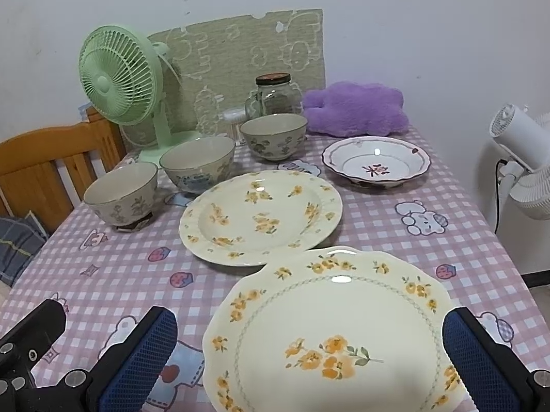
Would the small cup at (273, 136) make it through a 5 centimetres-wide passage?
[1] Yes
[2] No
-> 2
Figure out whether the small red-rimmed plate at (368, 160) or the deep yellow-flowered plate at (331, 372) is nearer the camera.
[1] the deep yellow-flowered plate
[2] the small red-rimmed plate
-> 1
